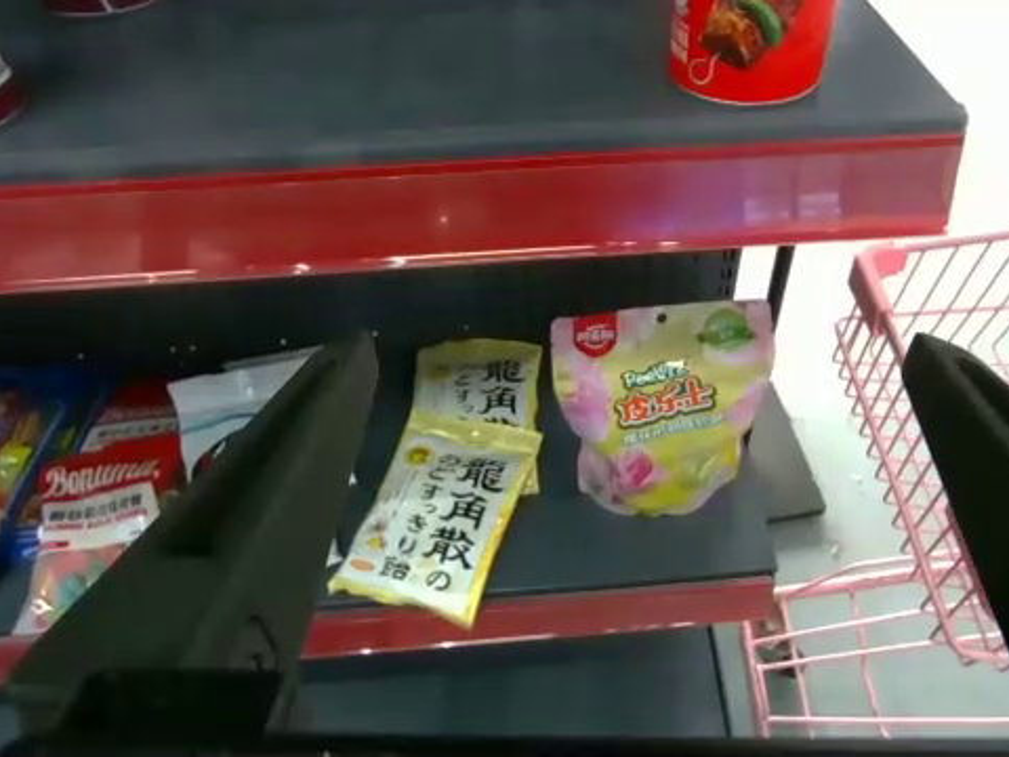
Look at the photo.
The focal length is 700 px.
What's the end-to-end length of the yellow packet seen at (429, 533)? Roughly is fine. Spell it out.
Eighteen centimetres.
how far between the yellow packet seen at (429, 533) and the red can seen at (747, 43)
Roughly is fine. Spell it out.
Forty-six centimetres.
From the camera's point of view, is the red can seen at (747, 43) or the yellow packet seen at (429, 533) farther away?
The yellow packet.
